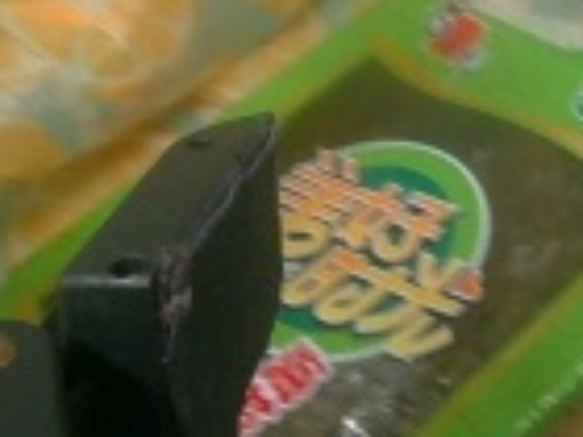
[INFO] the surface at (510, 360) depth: 15.0 cm
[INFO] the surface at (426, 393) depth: 15.1 cm
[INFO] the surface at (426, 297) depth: 16.1 cm
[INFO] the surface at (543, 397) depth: 14.5 cm
